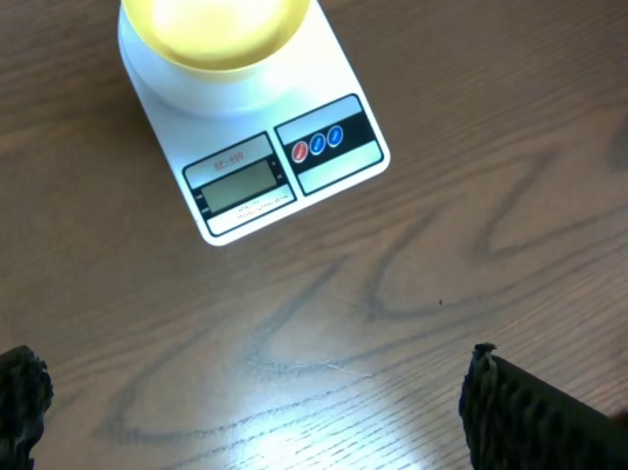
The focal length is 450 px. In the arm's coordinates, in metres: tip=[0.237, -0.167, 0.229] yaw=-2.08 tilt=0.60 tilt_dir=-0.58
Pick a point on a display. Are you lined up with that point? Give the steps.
Display: at (251, 180)
Where the gripper would land if it went straight down: (243, 314)
Offset right in the picture ≈ 0.004 m
Offset up in the picture ≈ 0.097 m
Picture right, in the arm's axes = (cos(yaw), sin(yaw)) = (cos(-2.08), sin(-2.08)) = (-0.487, -0.873)
Picture up, in the arm's axes = (-sin(yaw), cos(yaw)) = (0.873, -0.487)
Move = offset right * picture right + offset up * picture up = 0.004 * (-0.487, -0.873) + 0.097 * (0.873, -0.487) = (0.083, -0.051) m
New position = tip + move = (0.237, -0.167) + (0.083, -0.051) = (0.320, -0.218) m
Distance to move = sqrt(0.083^2 + (-0.051)^2) = 0.097 m
Lined up (within 0.02 m)? 0.097 >= 0.02, so no
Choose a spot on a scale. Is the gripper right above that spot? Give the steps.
Scale: at (270, 136)
Where the gripper would land if it went straight down: (243, 314)
Offset right in the picture ≈ 0.017 m
Offset up in the picture ≈ 0.129 m
Picture right, in the arm's axes = (cos(yaw), sin(yaw)) = (cos(-2.08), sin(-2.08)) = (-0.487, -0.873)
Picture up, in the arm's axes = (-sin(yaw), cos(yaw)) = (0.873, -0.487)
Move = offset right * picture right + offset up * picture up = 0.017 * (-0.487, -0.873) + 0.129 * (0.873, -0.487) = (0.104, -0.078) m
New position = tip + move = (0.237, -0.167) + (0.104, -0.078) = (0.341, -0.245) m
Distance to move = sqrt(0.104^2 + (-0.078)^2) = 0.130 m
Lined up (within 0.02 m)? 0.130 >= 0.02, so no
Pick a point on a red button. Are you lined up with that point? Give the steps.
Red button: at (300, 150)
Where the gripper would land if it went straight down: (243, 314)
Offset right in the picture ≈ 0.040 m
Offset up in the picture ≈ 0.120 m
Picture right, in the arm's axes = (cos(yaw), sin(yaw)) = (cos(-2.08), sin(-2.08)) = (-0.487, -0.873)
Picture up, in the arm's axes = (-sin(yaw), cos(yaw)) = (0.873, -0.487)
Move = offset right * picture right + offset up * picture up = 0.040 * (-0.487, -0.873) + 0.120 * (0.873, -0.487) = (0.085, -0.093) m
New position = tip + move = (0.237, -0.167) + (0.085, -0.093) = (0.322, -0.260) m
Distance to move = sqrt(0.085^2 + (-0.093)^2) = 0.126 m
Lined up (within 0.02 m)? 0.126 >= 0.02, so no
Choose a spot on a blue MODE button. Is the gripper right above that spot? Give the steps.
Blue MODE button: at (336, 134)
Where the gripper would land if it went straight down: (243, 314)
Offset right in the picture ≈ 0.066 m
Offset up in the picture ≈ 0.132 m
Picture right, in the arm's axes = (cos(yaw), sin(yaw)) = (cos(-2.08), sin(-2.08)) = (-0.487, -0.873)
Picture up, in the arm's axes = (-sin(yaw), cos(yaw)) = (0.873, -0.487)
Move = offset right * picture right + offset up * picture up = 0.066 * (-0.487, -0.873) + 0.132 * (0.873, -0.487) = (0.083, -0.122) m
New position = tip + move = (0.237, -0.167) + (0.083, -0.122) = (0.320, -0.289) m
Distance to move = sqrt(0.083^2 + (-0.122)^2) = 0.148 m
Lined up (within 0.02 m)? 0.148 >= 0.02, so no
